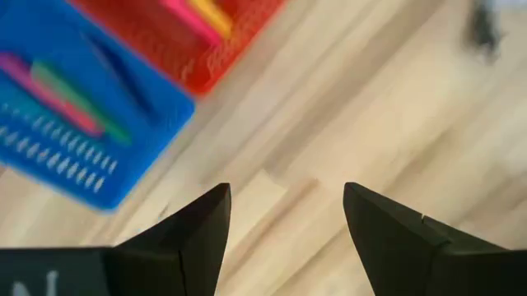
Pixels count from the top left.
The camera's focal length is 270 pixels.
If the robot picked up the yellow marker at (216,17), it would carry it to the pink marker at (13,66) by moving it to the left in the frame.
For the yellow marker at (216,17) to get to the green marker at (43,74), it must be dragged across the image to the left.
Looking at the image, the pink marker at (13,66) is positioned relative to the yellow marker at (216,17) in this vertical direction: down.
